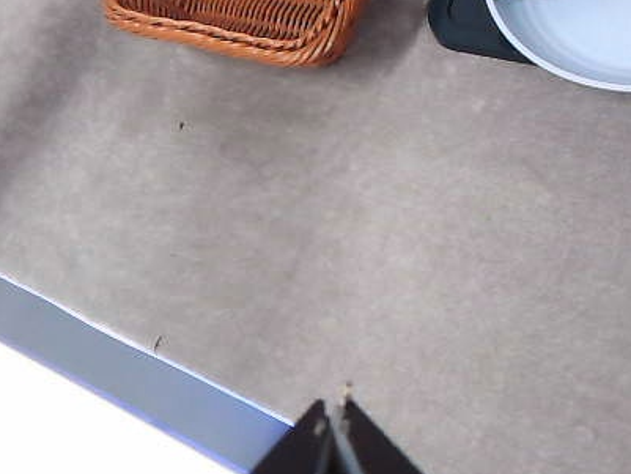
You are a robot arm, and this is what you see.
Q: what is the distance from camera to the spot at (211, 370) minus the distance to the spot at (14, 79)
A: -17.4 centimetres
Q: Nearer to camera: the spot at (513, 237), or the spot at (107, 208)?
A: the spot at (513, 237)
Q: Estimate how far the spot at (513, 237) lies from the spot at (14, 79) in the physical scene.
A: 44.5 centimetres
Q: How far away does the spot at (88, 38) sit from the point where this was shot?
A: 58.8 centimetres
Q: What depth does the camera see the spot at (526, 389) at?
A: 35.5 centimetres
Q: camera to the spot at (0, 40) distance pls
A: 63.8 centimetres
